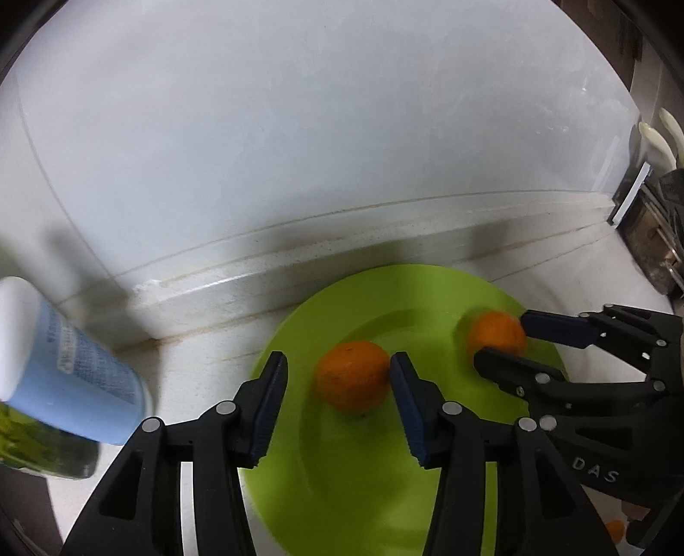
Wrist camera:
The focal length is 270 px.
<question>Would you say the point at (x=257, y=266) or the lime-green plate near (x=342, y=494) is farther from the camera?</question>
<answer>the point at (x=257, y=266)</answer>
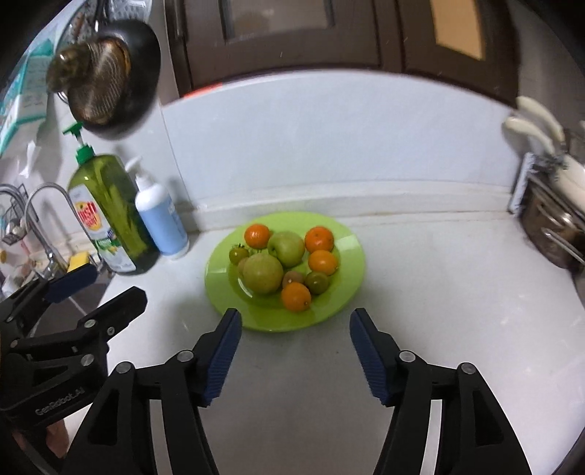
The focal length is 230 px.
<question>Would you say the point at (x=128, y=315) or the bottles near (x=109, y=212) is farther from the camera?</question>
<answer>the bottles near (x=109, y=212)</answer>
